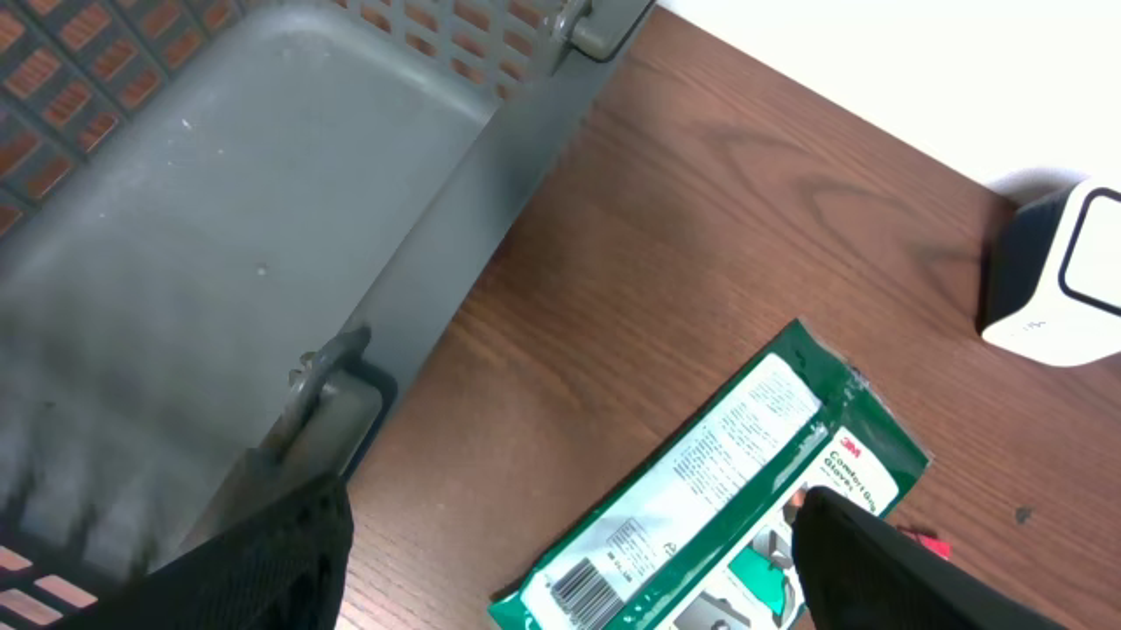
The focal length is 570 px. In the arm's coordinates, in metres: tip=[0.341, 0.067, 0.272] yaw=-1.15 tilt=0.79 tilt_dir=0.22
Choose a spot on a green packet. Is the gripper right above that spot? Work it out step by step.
Green packet: pixel (671, 560)
Spot straight below the gripper: (474, 502)
Gap right in the image ≈ 0.123 m
Gap up in the image ≈ -0.033 m
Image right, in the arm's axes = (cos(yaw), sin(yaw)) = (cos(-1.15), sin(-1.15)) = (0.408, -0.913)
Image up, in the arm's axes = (-sin(yaw), cos(yaw)) = (0.913, 0.408)
Move = gap right × image right + gap up × image up = 0.123 × (0.408, -0.913) + (-0.033) × (0.913, 0.408) = (0.020, -0.126) m
Target = tip + move = (0.341, 0.067) + (0.020, -0.126) = (0.361, -0.059) m
Length of the move = √(0.020² + (-0.126)²) = 0.128 m
Lined up (within 0.02 m)? 0.128 ≥ 0.02, so no
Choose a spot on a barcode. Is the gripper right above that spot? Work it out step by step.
Barcode: pixel (585, 595)
Spot straight below the gripper: (474, 502)
Gap right in the image ≈ 0.069 m
Gap up in the image ≈ -0.053 m
Image right, in the arm's axes = (cos(yaw), sin(yaw)) = (cos(-1.15), sin(-1.15)) = (0.408, -0.913)
Image up, in the arm's axes = (-sin(yaw), cos(yaw)) = (0.913, 0.408)
Move = gap right × image right + gap up × image up = 0.069 × (0.408, -0.913) + (-0.053) × (0.913, 0.408) = (-0.020, -0.085) m
Target = tip + move = (0.341, 0.067) + (-0.020, -0.085) = (0.321, -0.018) m
Length of the move = √((-0.020)² + (-0.085)²) = 0.087 m
Lined up (within 0.02 m)? 0.087 ≥ 0.02, so no
